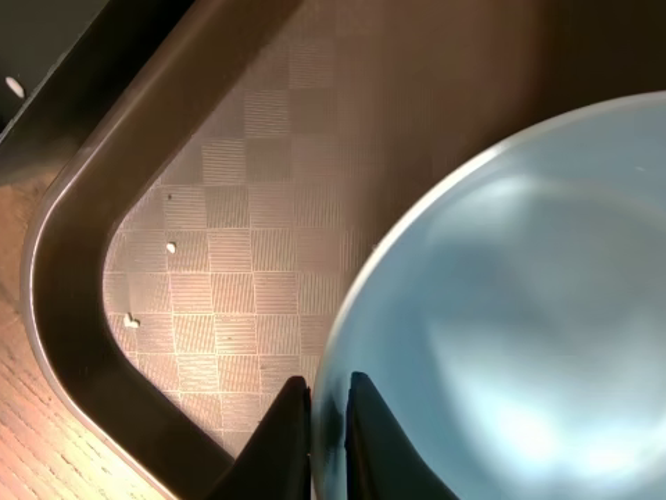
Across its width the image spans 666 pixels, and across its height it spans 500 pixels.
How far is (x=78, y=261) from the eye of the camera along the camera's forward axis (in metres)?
0.12

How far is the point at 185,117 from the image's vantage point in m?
0.12

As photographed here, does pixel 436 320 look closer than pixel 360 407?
No

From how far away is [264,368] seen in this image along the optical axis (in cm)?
13.4

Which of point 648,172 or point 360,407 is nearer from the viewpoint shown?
point 360,407

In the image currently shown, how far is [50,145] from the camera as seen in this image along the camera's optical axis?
10.0cm

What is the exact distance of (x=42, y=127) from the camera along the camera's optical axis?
0.301 ft

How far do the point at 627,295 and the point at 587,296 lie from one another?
1.0 centimetres

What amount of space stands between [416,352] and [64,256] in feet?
0.33

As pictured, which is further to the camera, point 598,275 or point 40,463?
point 40,463

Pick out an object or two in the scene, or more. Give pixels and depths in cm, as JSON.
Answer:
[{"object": "brown serving tray", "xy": [199, 209], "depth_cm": 12.6}, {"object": "light blue bowl", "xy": [545, 306], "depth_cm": 12.5}]

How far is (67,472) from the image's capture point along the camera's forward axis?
0.15 m

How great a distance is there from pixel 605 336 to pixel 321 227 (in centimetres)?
8.4

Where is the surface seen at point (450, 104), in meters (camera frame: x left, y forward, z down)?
(-0.030, 0.117, -0.038)

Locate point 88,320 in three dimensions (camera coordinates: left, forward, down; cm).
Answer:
(7.2, 13.0, 2.1)

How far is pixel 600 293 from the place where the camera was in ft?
0.40

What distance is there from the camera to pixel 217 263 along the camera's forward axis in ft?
0.42
